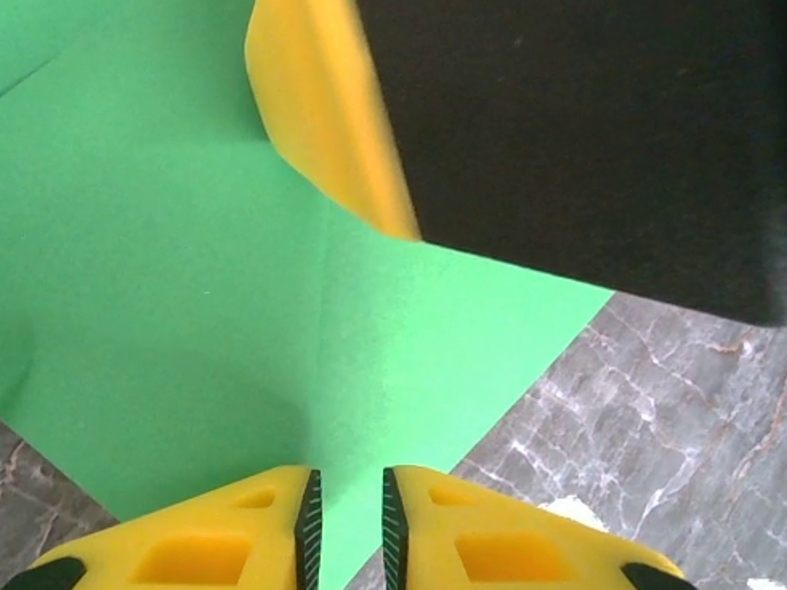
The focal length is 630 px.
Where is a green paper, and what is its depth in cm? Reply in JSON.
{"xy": [103, 250], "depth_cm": 8.6}
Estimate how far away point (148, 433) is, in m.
0.091
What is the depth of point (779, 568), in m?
0.167
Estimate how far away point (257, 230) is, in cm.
9.5
